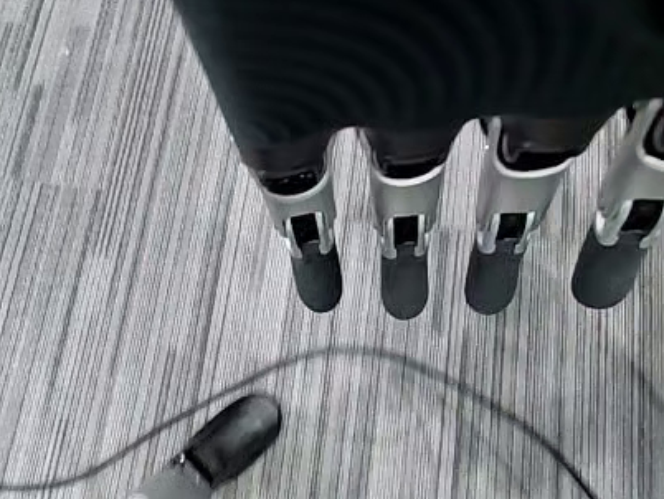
Prompt: How far away from the viewer does the spot at [455, 349] sit (mm)?
Response: ~619 mm

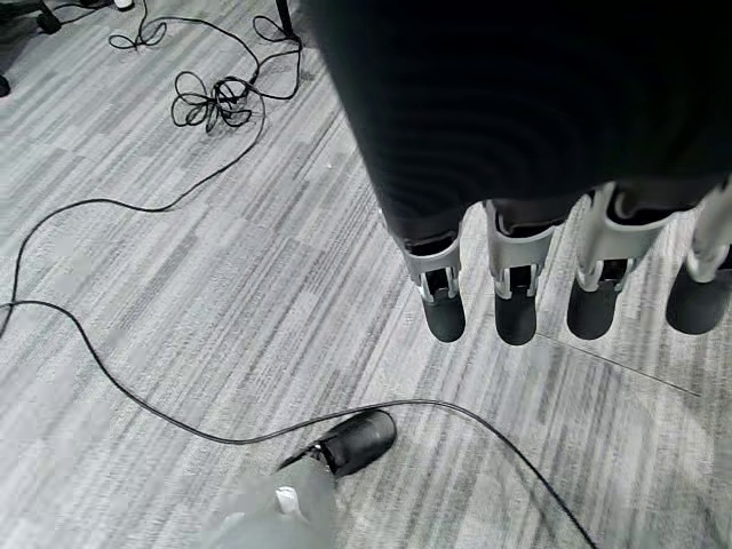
Prompt: How far away from the viewer does the spot at [408, 168] sit (mm)?
Response: ~61 mm

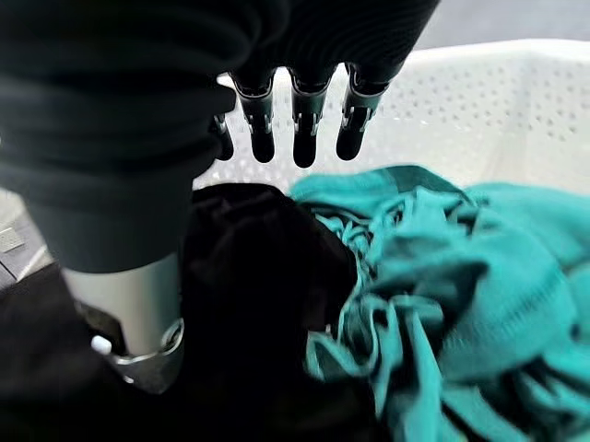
Prompt: How far away from the viewer does the spot at [305, 33] sit (mm)?
Response: ~63 mm

